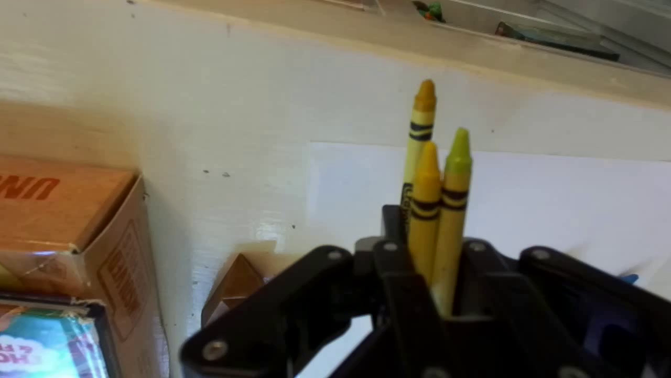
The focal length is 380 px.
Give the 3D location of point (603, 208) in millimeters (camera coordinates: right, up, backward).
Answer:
(142, -10, -206)

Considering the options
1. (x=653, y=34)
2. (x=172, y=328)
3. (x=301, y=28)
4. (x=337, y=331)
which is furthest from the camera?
(x=653, y=34)

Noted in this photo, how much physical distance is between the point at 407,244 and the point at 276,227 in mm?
94

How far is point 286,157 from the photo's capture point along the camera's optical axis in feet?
0.591

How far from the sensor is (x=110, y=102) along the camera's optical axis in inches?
6.33

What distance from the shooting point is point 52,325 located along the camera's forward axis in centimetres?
14.9

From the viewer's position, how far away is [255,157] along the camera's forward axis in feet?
0.589

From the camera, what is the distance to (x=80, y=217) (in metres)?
0.150

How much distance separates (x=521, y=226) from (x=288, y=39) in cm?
15.6

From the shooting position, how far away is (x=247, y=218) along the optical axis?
202 mm

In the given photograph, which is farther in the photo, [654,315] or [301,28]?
[301,28]

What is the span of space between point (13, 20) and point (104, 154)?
0.059 meters

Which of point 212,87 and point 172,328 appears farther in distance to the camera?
point 172,328

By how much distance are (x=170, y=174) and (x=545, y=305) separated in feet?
0.534

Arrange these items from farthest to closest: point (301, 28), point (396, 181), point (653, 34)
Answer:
point (653, 34)
point (396, 181)
point (301, 28)

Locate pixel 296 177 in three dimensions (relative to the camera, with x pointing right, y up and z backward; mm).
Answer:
(-20, 6, -187)

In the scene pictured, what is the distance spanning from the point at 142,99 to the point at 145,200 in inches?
2.17

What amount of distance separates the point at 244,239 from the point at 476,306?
0.458 ft

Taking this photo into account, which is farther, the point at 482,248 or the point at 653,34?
the point at 653,34

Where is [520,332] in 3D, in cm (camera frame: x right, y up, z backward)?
(3.8, -3.0, -8.1)

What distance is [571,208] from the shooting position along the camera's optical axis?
0.205 metres

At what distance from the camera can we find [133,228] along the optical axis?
0.177m

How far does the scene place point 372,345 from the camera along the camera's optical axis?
8.8 centimetres
